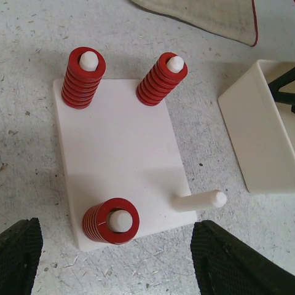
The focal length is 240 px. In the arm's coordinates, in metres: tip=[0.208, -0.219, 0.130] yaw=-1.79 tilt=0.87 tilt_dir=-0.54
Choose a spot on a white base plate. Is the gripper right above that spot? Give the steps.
White base plate: pixel (120, 154)
Where the gripper would land: (70, 237)
Error right in the picture ≈ 0.041 m
Error up in the picture ≈ 0.076 m
Picture right, in the arm's axes = (cos(yaw), sin(yaw)) = (cos(-1.79), sin(-1.79)) = (-0.217, -0.976)
Picture up, in the arm's axes = (-sin(yaw), cos(yaw)) = (0.976, -0.217)
Move = error right × picture right + error up × picture up = 0.041 × (-0.217, -0.976) + 0.076 × (0.976, -0.217) = (0.065, -0.057) m
New position = tip + move = (0.208, -0.219) + (0.065, -0.057) = (0.273, -0.276) m
Length of the move = √(0.065² + (-0.057)²) = 0.086 m
Lined up (within 0.02 m)? 0.086 ≥ 0.02, so no
